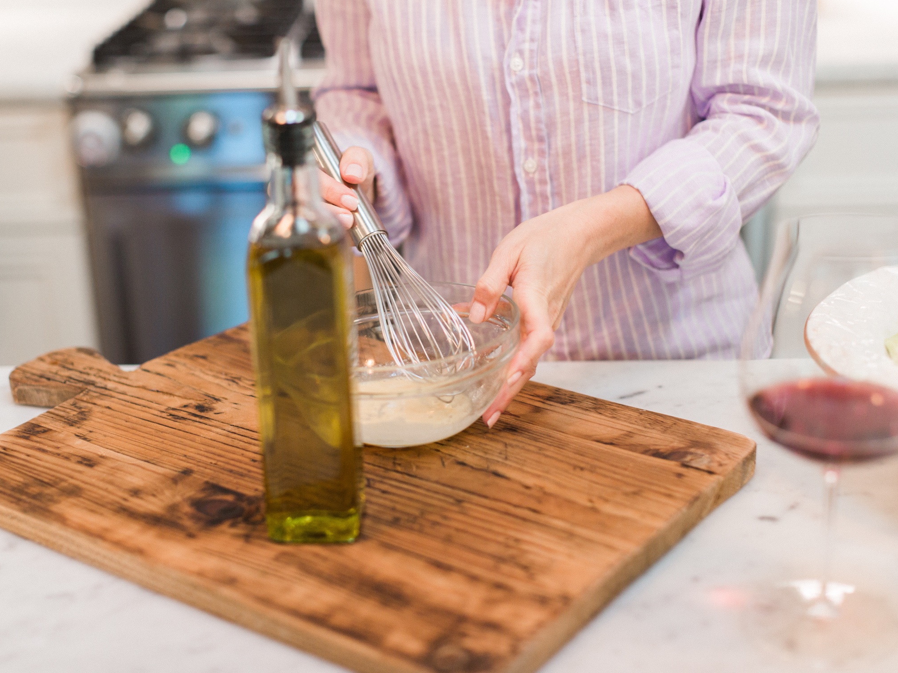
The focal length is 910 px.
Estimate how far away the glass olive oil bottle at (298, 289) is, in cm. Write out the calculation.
Opposite edges: (286, 39), (314, 542)
True span ≈ 29.2 cm
Span in pixels = sqrt((314 - 286)^2 + (542 - 39)^2) = 504 px
Distance = focal length * true span / span in pixels = 910 * 29.2 / 504 = 52.7 cm
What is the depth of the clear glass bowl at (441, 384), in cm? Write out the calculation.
Opposite edges: (357, 340), (519, 340)
True span ≈ 11.9 cm
Span in pixels = 519 - 357 = 162 px
Distance = focal length * true span / span in pixels = 910 * 11.9 / 162 = 66.8 cm
